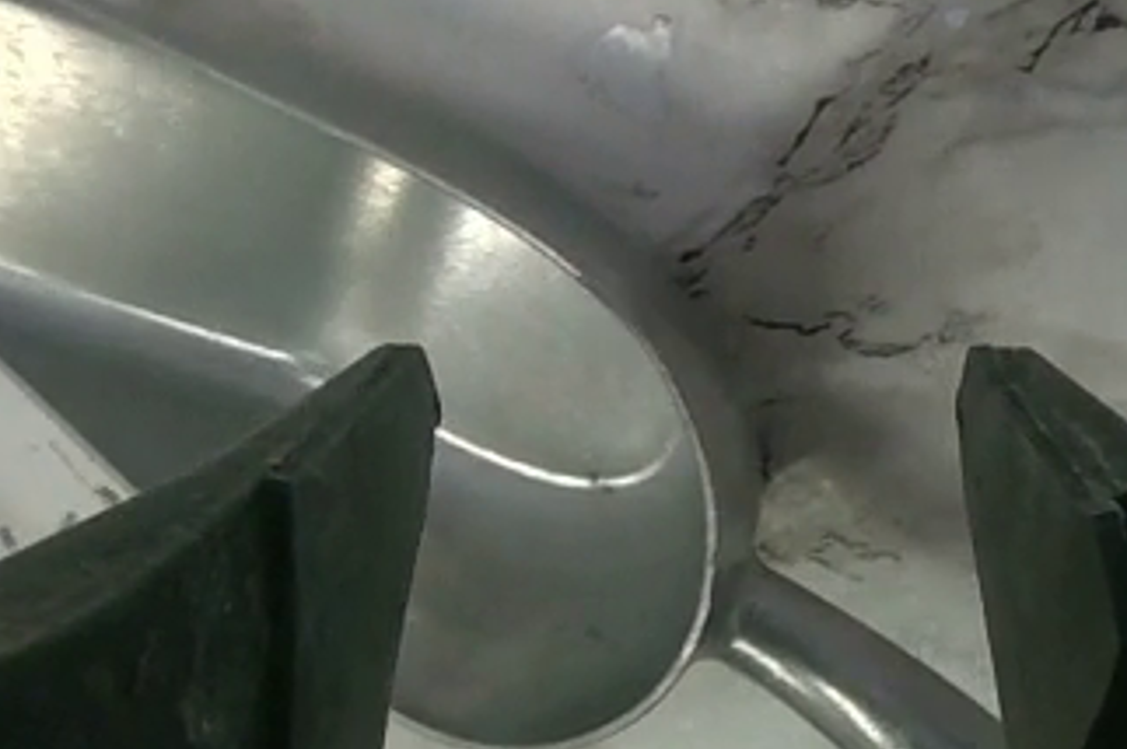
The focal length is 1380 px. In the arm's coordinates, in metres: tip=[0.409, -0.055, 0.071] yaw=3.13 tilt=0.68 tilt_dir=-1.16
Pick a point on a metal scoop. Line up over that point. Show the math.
Metal scoop: pixel (173, 246)
Where the gripper would land: (824, 233)
Error right in the picture ≈ -0.101 m
Error up in the picture ≈ -0.006 m
Picture right, in the arm's axes = (cos(yaw), sin(yaw)) = (cos(3.13), sin(3.13)) = (-1.000, 0.012)
Picture up, in the arm's axes = (-sin(yaw), cos(yaw)) = (-0.012, -1.000)
Move = error right * picture right + error up * picture up = -0.101 * (-1.000, 0.012) + (-0.006) * (-0.012, -1.000) = (0.101, 0.005) m
New position = tip + move = (0.409, -0.055) + (0.101, 0.005) = (0.510, -0.050) m
Length of the move = sqrt(0.101^2 + 0.005^2) = 0.101 m
Lined up before the move (within 0.02 m)? 0.101 >= 0.02, so no
